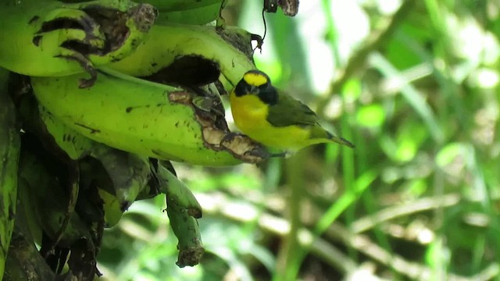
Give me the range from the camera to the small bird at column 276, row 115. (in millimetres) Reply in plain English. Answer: Looking through the camera, the small bird at column 276, row 115 is about 789 millimetres away.
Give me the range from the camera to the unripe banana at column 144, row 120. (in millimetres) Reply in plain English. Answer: Looking through the camera, the unripe banana at column 144, row 120 is about 737 millimetres away.
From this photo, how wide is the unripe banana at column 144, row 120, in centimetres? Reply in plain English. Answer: The real width of the unripe banana at column 144, row 120 is roughly 4.8 centimetres.
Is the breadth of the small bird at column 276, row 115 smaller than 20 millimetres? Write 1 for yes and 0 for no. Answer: 0
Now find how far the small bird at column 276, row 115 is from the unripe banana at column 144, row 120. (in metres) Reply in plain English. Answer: The Euclidean distance from the unripe banana at column 144, row 120 to the small bird at column 276, row 115 measures 0.104 metres.
